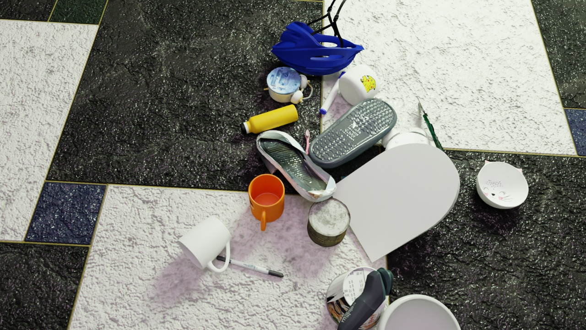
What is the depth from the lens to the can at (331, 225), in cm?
92.3
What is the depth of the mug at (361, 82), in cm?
108.7
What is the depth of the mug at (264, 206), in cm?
92.4
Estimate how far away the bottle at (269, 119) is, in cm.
105.8
